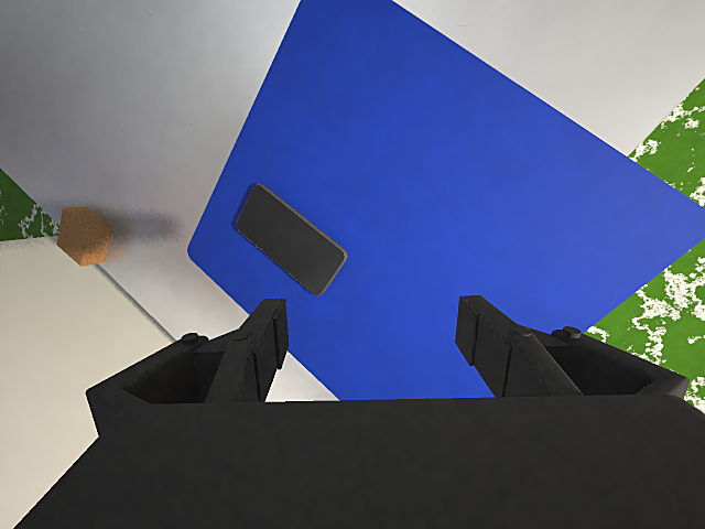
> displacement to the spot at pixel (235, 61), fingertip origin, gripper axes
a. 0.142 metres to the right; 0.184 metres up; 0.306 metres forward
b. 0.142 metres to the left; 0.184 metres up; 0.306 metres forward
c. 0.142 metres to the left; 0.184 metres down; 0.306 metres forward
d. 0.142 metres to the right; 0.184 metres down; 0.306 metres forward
b
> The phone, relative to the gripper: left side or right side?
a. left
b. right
a
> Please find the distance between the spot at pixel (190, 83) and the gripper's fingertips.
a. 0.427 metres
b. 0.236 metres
a
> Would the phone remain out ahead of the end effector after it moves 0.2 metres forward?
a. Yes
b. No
a
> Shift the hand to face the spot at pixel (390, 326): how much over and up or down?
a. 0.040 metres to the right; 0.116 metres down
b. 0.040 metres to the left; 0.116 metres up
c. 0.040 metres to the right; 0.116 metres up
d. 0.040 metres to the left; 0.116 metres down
a
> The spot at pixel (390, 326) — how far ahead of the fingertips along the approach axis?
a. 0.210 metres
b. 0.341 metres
a
